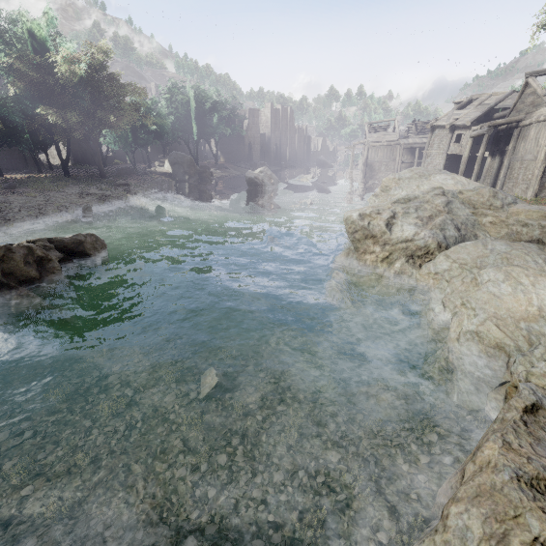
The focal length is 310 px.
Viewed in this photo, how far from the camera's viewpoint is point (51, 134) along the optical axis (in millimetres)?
27618

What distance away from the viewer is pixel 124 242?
17662 mm

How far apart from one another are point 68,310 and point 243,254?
8828mm

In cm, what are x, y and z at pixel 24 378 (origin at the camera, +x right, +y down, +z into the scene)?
(-601, 255, 765)

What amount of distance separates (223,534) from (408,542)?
249cm

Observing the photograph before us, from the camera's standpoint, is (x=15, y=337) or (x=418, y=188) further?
(x=418, y=188)

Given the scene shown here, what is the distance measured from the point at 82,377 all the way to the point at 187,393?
2727 millimetres

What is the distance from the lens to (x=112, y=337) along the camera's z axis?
29.8 feet

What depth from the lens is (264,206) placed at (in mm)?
29882

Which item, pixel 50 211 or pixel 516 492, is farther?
pixel 50 211

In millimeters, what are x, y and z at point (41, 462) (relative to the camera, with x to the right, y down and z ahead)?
(-4019, 3287, 5477)

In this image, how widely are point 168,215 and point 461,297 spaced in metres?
20.5

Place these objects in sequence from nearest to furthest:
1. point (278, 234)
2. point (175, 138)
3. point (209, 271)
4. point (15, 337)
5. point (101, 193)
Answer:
point (15, 337)
point (209, 271)
point (278, 234)
point (101, 193)
point (175, 138)

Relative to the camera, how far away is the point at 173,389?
7.00m

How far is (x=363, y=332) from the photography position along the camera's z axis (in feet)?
32.2

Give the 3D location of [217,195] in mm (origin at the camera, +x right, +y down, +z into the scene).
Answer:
(-6210, -8804, 35255)

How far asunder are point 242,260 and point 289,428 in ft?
35.9

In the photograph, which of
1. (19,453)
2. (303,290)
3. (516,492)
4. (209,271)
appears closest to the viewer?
(516,492)

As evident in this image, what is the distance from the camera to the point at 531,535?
9.69 feet

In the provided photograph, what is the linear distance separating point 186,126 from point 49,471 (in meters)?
47.6

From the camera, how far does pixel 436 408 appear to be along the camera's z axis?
6623 millimetres

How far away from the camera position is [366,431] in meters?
5.93
